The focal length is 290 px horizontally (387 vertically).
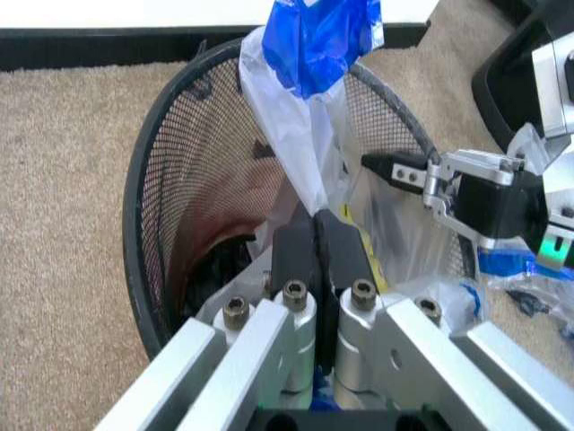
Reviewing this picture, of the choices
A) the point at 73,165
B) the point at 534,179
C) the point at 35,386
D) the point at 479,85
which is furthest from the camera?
the point at 479,85

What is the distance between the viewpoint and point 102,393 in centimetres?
33.2

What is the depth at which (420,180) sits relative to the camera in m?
0.214

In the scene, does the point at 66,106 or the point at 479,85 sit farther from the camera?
the point at 479,85

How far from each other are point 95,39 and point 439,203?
46.9 cm

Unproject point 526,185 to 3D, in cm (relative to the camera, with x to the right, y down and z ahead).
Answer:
(14.2, -1.4, 17.1)

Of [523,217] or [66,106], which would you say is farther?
[66,106]

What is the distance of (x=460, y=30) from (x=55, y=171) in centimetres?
94.6

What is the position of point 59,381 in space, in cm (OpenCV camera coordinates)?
(-25.3, 13.8, 32.4)

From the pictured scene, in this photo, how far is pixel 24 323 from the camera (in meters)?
0.331

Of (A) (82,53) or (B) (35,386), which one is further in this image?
(A) (82,53)

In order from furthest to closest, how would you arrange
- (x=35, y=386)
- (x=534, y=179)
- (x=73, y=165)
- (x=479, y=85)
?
(x=479, y=85) > (x=73, y=165) > (x=35, y=386) > (x=534, y=179)

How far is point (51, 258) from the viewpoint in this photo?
35.9cm

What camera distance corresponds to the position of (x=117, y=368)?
344 mm

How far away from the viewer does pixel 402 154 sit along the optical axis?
0.232 metres

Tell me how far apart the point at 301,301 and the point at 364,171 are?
0.198m

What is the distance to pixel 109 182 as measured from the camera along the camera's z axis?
407 millimetres

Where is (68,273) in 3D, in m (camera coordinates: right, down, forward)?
(-0.269, 0.053, 0.359)

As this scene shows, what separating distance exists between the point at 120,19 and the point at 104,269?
0.258 metres

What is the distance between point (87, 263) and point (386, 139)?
0.371m

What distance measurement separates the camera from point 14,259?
34.8cm

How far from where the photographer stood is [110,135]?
42.6cm

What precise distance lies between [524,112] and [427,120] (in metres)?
0.200
